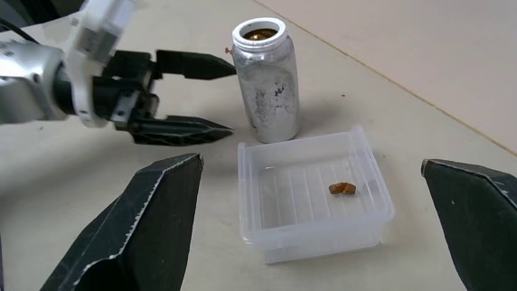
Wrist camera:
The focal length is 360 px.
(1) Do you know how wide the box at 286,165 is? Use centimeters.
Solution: 10.9 cm
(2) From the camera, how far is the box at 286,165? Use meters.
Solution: 0.321 m
